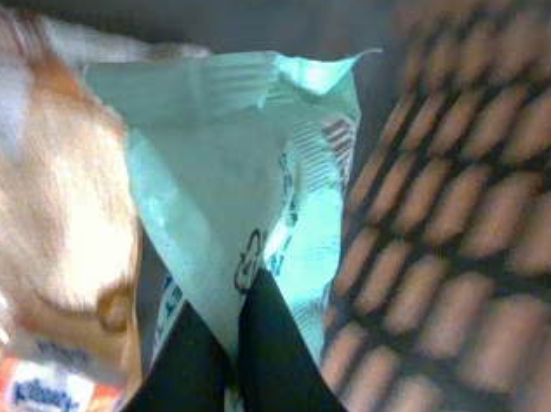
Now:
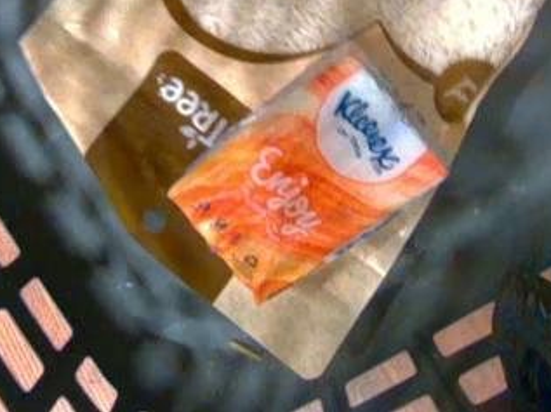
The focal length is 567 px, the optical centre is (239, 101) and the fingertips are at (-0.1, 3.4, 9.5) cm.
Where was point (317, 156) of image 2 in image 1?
out of view
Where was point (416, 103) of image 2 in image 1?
[82, 346]
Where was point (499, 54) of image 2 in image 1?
[129, 266]
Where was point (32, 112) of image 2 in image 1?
out of view
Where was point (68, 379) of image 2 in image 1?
out of view
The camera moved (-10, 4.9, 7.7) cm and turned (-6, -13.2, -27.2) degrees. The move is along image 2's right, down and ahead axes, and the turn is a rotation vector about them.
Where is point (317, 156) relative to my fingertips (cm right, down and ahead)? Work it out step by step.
Match in image 1: out of view, so can't triangulate
Estimated depth ≈ 16.7 cm
Right of the camera = (x - centre x) · depth / focal length = (317 - 239) · 16.7 / 567 = 2.3 cm
Down from the camera = (y - centre y) · depth / focal length = (156 - 101) · 16.7 / 567 = 1.6 cm
From the fingertips = (right, down, depth) - fingertips = (2.3, 1.6, 16.7) - (-0.1, 3.4, 9.5) = (2.4, -1.8, 7.2) cm
Between the fingers? no
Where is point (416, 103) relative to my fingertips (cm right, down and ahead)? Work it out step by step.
Match in image 1: (82, 346)
Lens distortion: small
With the camera's turn undone = (82, 346) rotated by (6, 13.2, 27.2) degrees = (142, 209)
Parallax in x = 142 - 416 = -274 px
Pixels from centre = 142 - 239 = -97 px
Depth = (focal length · move right - pixels from centre · move ahead) / parallax = (567 · (-10) - (-97) · 7.7) / (-274) = (-5670 - (-746.9)) / (-274) = -4923.1 / (-274) = 18.0 cm
Right of the camera = (x - centre x) · depth / focal length = (416 - 239) · 18.0 / 567 = 5.6 cm
Down from the camera = (y - centre y) · depth / focal length = (103 - 101) · 18.0 / 567 = 0.1 cm
From the fingertips = (right, down, depth) - fingertips = (5.6, 0.1, 18.0) - (-0.1, 3.4, 9.5) = (5.7, -3.3, 8.5) cm
Between the fingers? no
